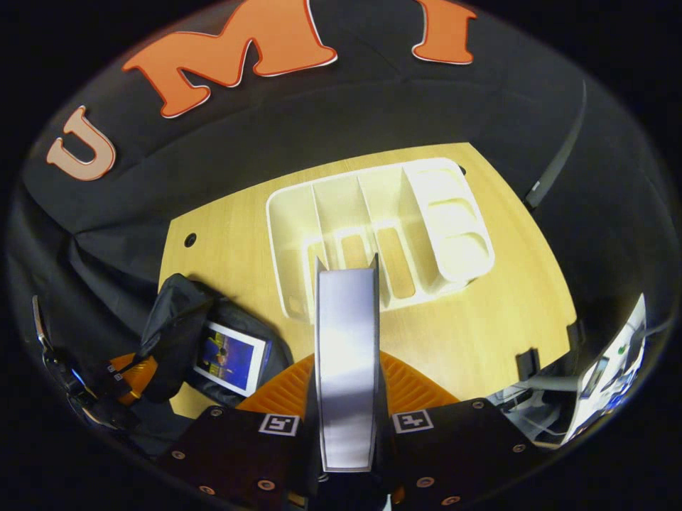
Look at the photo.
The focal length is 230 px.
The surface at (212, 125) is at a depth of 14.4 inches.
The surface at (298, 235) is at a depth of 19.4 inches.
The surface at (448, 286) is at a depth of 13.1 inches.
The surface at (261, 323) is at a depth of 17.5 inches.
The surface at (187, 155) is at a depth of 16.6 inches.
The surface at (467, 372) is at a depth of 13.3 inches.
